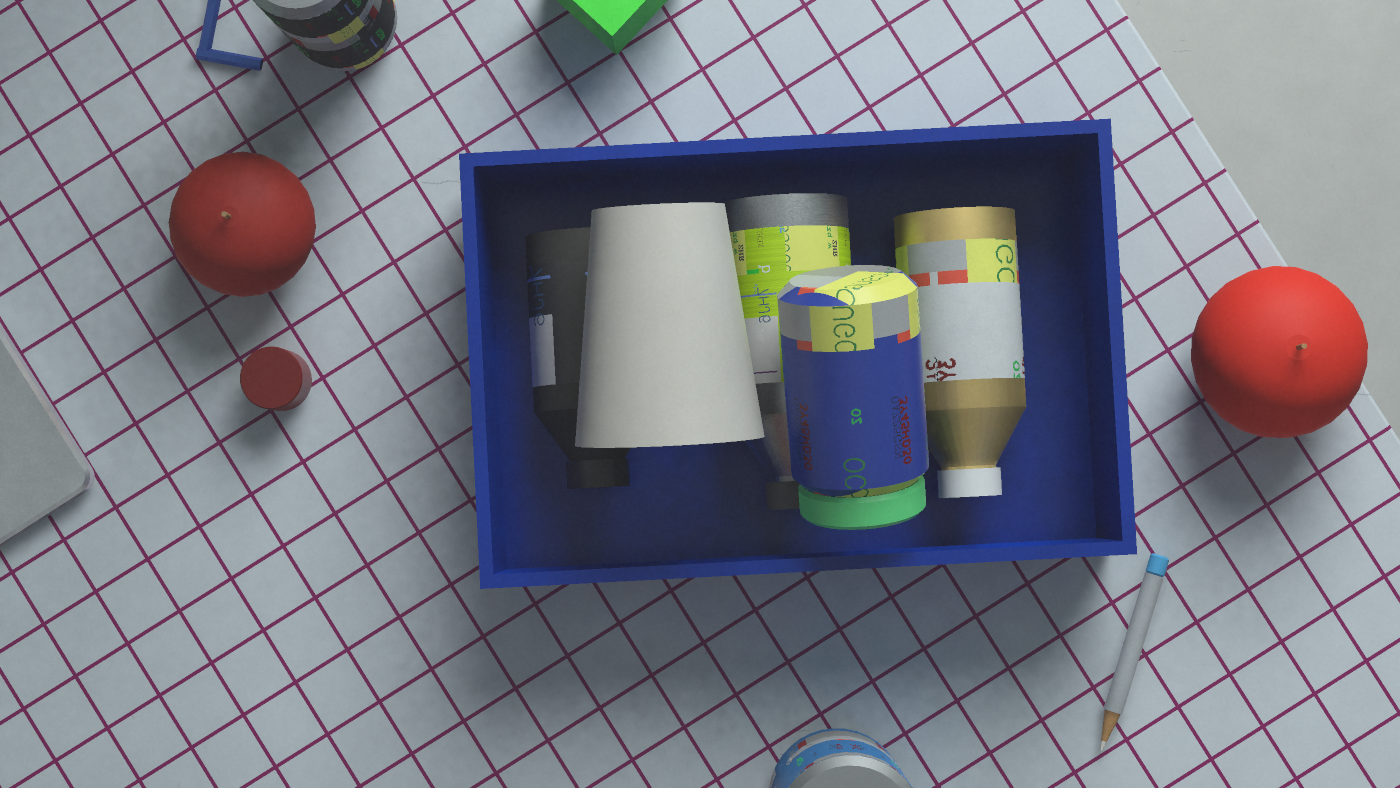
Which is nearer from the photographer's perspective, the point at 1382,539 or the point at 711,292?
the point at 711,292

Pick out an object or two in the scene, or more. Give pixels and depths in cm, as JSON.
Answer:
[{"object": "jar", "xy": [854, 395], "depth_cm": 100.6}, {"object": "cup", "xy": [664, 331], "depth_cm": 100.3}]

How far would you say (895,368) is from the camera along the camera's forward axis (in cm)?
100.8

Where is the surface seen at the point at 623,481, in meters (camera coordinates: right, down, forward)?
(-0.036, 0.041, 1.090)

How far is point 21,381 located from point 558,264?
0.273m

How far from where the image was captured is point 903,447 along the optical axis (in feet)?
3.341

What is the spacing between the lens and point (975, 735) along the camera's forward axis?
1.124 m

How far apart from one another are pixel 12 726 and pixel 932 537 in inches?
18.04

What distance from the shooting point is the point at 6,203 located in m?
1.138

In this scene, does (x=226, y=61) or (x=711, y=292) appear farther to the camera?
(x=226, y=61)

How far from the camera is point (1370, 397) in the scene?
1.131 meters

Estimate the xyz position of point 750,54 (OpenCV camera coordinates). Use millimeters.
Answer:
(25, -167, 1139)

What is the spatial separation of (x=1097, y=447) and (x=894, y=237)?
5.59 inches

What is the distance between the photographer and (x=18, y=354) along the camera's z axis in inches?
44.47

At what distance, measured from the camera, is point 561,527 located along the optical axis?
112.7cm

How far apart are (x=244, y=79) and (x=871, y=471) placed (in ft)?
1.234

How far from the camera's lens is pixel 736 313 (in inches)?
40.30
